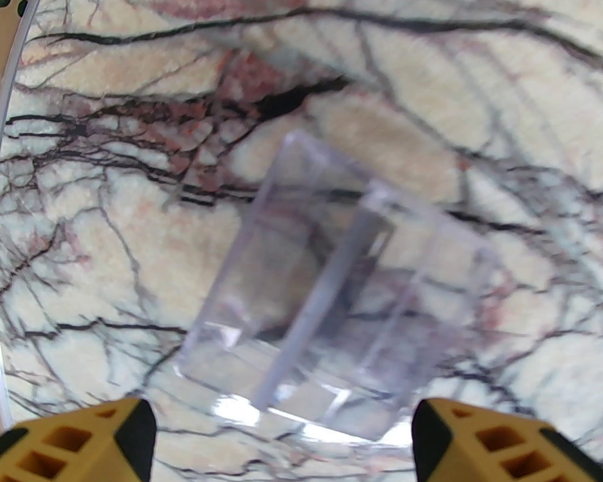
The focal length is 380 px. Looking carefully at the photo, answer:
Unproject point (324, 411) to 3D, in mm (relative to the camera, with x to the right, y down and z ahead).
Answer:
(14, 99, 202)

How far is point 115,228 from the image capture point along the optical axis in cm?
19.4

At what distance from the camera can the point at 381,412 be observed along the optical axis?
0.20 metres

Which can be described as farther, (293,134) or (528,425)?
(293,134)

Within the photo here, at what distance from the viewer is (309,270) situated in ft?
0.63

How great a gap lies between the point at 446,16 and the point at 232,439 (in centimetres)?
28.2

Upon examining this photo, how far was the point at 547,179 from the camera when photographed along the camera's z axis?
0.18 metres

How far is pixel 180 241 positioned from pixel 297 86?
10.1cm

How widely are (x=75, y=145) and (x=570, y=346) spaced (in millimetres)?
340

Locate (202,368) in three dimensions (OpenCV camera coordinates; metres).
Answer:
(-0.056, 0.073, 0.202)

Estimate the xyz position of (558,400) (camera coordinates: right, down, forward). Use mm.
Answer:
(184, 114, 198)

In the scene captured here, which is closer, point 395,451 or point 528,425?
point 528,425

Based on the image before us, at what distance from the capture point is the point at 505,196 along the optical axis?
0.18 meters

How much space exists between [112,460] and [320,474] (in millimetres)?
187

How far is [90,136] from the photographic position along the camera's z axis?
188 millimetres

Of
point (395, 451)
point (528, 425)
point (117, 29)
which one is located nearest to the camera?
point (528, 425)

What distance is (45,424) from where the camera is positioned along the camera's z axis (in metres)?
0.06

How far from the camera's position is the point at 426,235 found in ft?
0.62

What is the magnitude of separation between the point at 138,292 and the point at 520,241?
219 mm

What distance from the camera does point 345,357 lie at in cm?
19.8

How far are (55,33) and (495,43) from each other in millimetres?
279

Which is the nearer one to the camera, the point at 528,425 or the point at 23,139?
the point at 528,425

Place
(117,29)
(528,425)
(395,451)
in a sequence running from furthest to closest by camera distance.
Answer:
(395,451)
(117,29)
(528,425)
